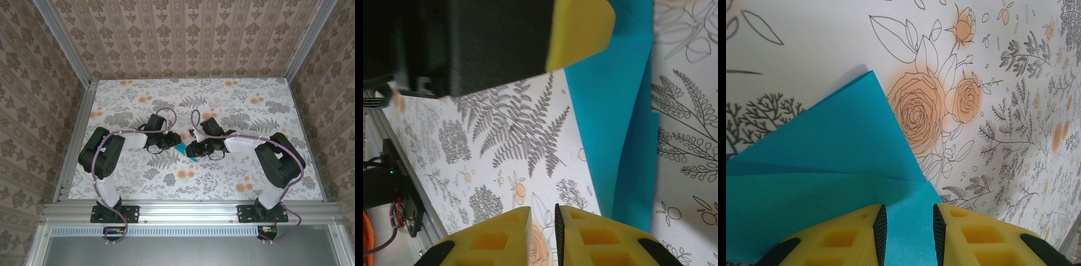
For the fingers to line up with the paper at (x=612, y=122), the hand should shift 3.6 cm to the right.
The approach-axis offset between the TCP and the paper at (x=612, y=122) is 3.5 cm.
